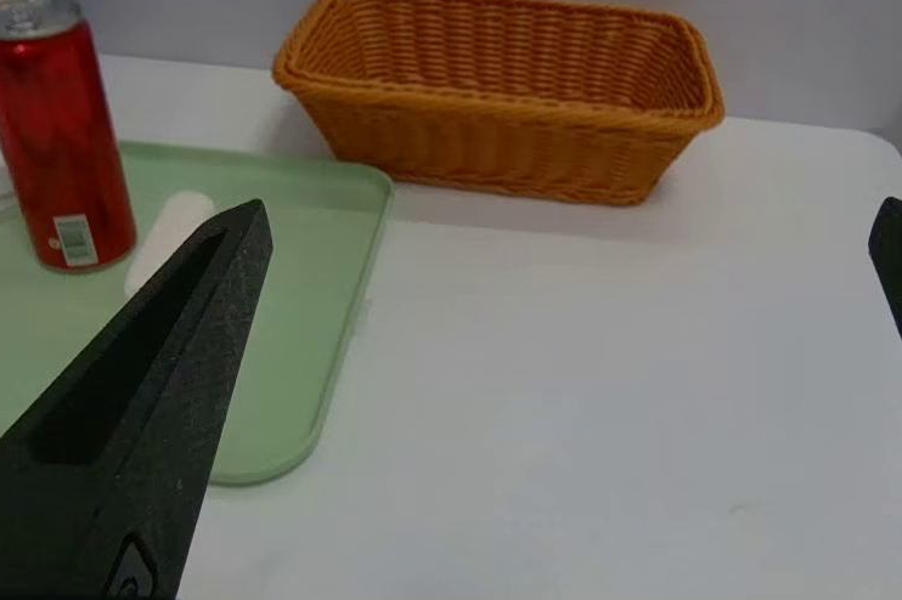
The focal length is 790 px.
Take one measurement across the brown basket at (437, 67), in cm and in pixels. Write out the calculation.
True size ≈ 28.0 cm
Edges: (274, 69), (721, 117)
Apparent size = √((721 - 274)² + (117 - 69)²) = 450 px
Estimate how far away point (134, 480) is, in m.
0.074
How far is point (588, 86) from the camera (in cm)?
64.8
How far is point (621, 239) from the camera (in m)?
0.530
